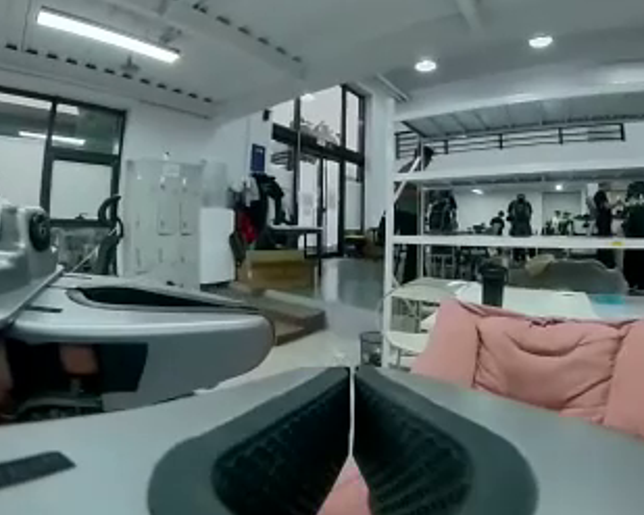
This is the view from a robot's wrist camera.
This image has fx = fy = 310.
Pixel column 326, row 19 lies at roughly 8 feet from the camera.
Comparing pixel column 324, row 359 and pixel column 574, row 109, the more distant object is pixel column 324, row 359.
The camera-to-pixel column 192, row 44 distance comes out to 9 feet.
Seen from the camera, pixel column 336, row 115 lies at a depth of 20 feet.
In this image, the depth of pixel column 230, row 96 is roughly 14 feet.
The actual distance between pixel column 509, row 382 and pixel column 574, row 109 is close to 6 feet.
